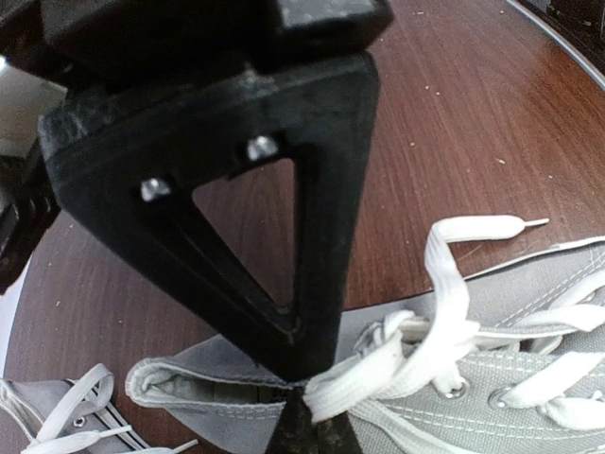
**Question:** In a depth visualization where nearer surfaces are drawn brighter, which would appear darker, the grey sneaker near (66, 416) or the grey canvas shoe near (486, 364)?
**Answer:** The grey sneaker

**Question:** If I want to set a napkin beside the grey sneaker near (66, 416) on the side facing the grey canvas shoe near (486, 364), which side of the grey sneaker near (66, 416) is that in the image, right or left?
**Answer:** Right

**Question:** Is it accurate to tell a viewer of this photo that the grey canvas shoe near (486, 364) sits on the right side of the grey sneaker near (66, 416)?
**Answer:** Yes

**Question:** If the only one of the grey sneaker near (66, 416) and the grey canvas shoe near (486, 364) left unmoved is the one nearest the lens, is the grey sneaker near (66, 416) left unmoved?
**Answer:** No

